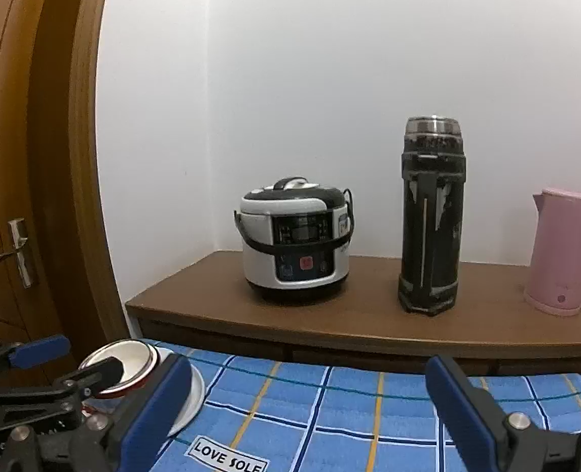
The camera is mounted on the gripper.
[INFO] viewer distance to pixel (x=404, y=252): 52 centimeters
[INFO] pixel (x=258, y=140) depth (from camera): 85 centimeters
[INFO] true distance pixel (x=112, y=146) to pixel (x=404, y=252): 61 centimeters
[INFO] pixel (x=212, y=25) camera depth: 80 centimeters
